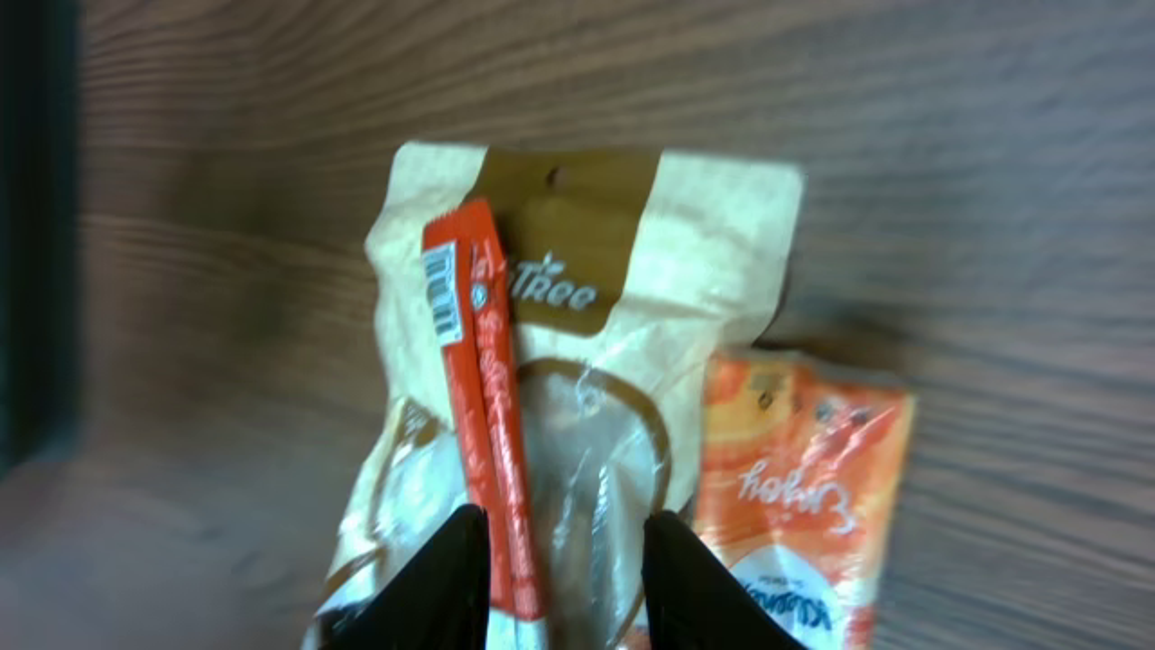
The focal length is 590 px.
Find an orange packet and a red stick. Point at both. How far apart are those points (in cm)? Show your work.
Orange packet: at (805, 488), depth: about 14.6 cm
Red stick: at (473, 398), depth: about 18.0 cm
Difference in the image plane: about 9.0 cm
Depth difference = 18.0 - 14.6 = 3.4 cm
Straight-line distance = sqrt(difference in the image plane^2 + depth difference^2) = sqrt(9.0^2 + 3.4^2) = 9.6 cm
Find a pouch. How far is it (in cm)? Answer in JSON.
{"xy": [596, 235], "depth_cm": 18.4}
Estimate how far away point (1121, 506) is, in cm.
14.1
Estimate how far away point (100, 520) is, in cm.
38.0
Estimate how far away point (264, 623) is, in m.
0.303
